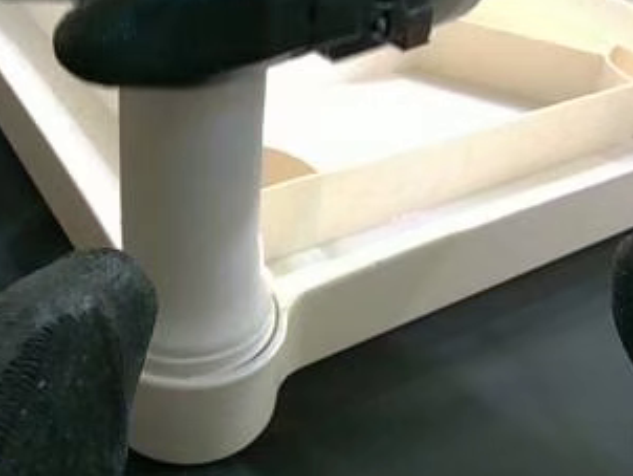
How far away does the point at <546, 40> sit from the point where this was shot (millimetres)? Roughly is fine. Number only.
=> 428
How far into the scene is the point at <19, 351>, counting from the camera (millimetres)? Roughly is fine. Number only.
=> 73
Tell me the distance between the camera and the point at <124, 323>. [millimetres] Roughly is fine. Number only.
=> 91
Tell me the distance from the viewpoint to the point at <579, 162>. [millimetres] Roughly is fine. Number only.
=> 401
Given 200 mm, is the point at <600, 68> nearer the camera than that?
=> No.
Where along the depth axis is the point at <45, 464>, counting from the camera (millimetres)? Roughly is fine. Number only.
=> 70
